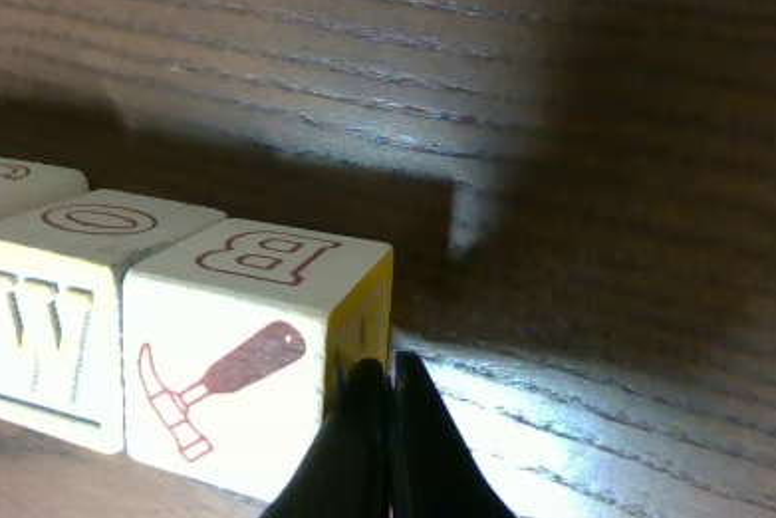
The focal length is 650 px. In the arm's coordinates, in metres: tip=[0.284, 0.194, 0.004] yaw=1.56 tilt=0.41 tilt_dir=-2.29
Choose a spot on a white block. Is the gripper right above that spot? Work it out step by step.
White block: at (44, 262)
Going straight down, the gripper lands at: (398, 365)
Offset right in the image ≈ -0.041 m
Offset up in the image ≈ 0.023 m
Image right, in the arm's axes = (cos(yaw), sin(yaw)) = (cos(1.56), sin(1.56)) = (0.011, 1.000)
Image up, in the arm's axes = (-sin(yaw), cos(yaw)) = (-1.000, 0.011)
Move = offset right · image right + offset up · image up = -0.041 · (0.011, 1.000) + 0.023 · (-1.000, 0.011) = (-0.023, -0.041) m
New position = tip + move = (0.284, 0.194) + (-0.023, -0.041) = (0.261, 0.153) m
Length of the move = √((-0.023)² + (-0.041)²) = 0.047 m
Lined up (within 0.02 m)? 0.047 ≥ 0.02, so no
